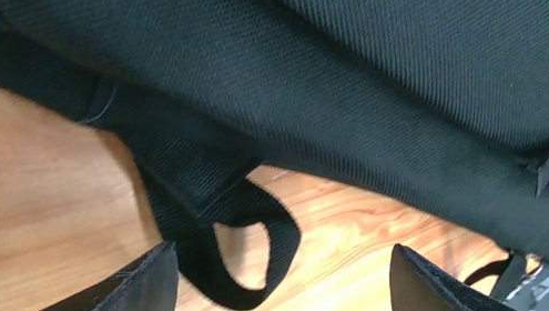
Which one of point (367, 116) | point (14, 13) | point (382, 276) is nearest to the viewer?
point (14, 13)

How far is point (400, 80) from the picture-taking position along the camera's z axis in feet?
0.424

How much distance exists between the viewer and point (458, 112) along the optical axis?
0.142 meters

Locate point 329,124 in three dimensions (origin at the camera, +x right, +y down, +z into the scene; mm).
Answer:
(16, -8, 135)

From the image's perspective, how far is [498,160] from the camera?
0.177 meters

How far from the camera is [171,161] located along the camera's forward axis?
16.1 centimetres

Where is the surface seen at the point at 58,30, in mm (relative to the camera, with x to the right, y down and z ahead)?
(-48, -27, 109)

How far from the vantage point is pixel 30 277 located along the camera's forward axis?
0.148 meters

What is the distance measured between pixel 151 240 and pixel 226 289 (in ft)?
0.114

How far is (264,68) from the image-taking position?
12.2 centimetres

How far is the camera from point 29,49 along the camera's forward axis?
0.449ft

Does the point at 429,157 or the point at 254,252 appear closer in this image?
the point at 429,157

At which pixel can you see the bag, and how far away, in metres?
(385, 49), 0.122 metres

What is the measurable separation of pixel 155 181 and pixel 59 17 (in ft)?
0.226

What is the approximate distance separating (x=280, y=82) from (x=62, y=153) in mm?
77

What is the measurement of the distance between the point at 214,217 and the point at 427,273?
3.35 inches

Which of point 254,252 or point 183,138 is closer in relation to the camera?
point 183,138

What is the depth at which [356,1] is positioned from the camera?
4.49 inches
